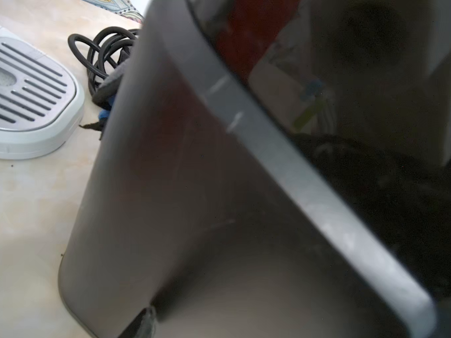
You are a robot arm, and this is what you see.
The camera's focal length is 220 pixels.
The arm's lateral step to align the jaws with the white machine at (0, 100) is 7in to the left.
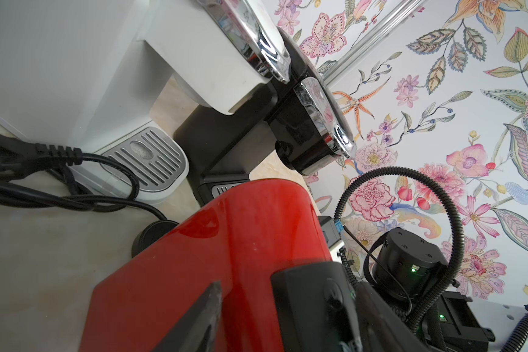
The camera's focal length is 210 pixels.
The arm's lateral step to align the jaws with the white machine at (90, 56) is 6in to the left.
